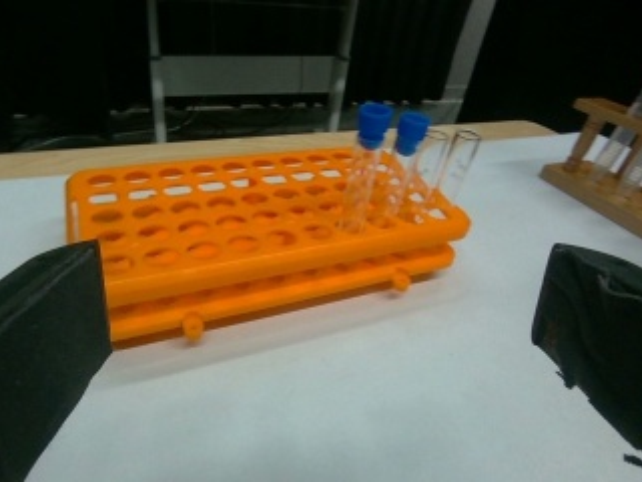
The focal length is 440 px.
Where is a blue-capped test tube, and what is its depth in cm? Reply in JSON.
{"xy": [374, 113], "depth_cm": 22.3}
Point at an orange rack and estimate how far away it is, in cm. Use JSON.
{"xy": [227, 248], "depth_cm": 23.9}
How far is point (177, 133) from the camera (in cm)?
195.9
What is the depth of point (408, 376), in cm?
23.8
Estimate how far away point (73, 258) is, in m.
0.077
